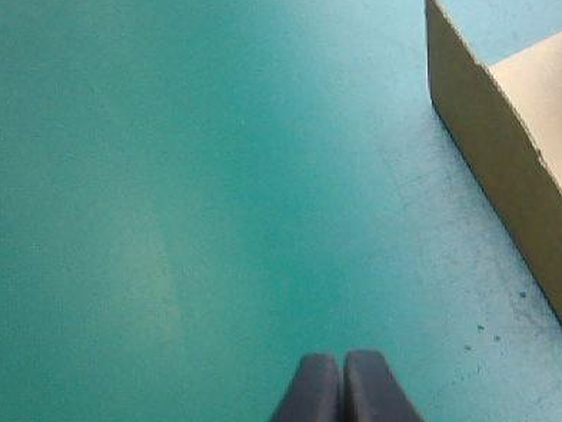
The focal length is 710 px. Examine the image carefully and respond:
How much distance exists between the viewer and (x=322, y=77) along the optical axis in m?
0.496

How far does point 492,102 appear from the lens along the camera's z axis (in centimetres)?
34.1

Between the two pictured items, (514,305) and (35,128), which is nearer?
(514,305)

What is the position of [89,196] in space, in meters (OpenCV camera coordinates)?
(-0.136, -0.010, 0.518)

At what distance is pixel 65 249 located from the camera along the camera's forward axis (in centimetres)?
50.6

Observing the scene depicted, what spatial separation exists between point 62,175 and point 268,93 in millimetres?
164

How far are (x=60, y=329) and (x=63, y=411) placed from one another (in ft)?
0.177

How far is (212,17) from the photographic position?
0.553 metres

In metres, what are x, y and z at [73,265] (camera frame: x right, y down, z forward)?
(-0.141, 0.037, 0.498)

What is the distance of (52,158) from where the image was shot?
1.788 ft

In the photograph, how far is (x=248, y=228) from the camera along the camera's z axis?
46.5 cm

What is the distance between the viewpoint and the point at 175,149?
1.678 ft

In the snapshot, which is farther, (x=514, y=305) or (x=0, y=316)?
(x=0, y=316)

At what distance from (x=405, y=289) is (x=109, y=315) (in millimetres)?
195

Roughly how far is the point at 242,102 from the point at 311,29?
7.4cm

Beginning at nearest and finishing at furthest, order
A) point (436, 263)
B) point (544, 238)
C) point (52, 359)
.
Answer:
point (544, 238), point (436, 263), point (52, 359)

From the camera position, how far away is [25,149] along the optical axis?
557 millimetres

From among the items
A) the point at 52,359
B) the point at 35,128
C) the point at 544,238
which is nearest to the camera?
the point at 544,238

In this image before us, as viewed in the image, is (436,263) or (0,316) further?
(0,316)

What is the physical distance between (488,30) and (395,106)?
0.081 meters

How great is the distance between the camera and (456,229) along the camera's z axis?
16.42 inches

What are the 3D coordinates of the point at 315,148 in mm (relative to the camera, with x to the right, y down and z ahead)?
(23, -42, 474)

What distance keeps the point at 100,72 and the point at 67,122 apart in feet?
0.155
